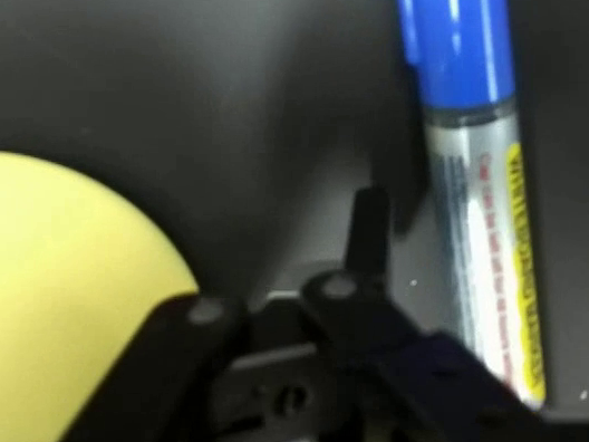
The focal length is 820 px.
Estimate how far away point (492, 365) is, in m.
0.17
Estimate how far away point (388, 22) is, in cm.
16.0
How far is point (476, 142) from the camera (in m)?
0.15
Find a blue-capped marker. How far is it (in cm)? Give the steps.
Position in the image: (482, 159)
Edges: (428, 158), (522, 148)
Size in pixels = sqrt((522 - 428)^2 + (158 - 148)^2) = 95 px
Physical size ≈ 1.8 cm
Depth = focal length * physical size / size in pixels = 820 * 1.8 / 95 = 15.5 cm
